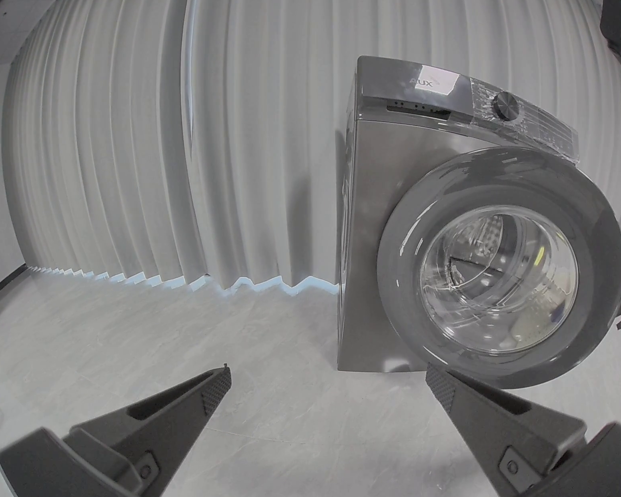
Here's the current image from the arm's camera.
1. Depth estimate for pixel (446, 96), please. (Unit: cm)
Roughly 28.1 cm.
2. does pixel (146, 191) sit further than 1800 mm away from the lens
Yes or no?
No.
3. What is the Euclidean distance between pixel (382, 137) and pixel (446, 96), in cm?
Roughly 14.7 cm.
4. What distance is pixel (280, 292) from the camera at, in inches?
Roughly 42.3 in.
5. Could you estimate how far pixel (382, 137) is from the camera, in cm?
Roughly 33.9 cm.
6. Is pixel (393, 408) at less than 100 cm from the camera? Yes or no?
Yes.
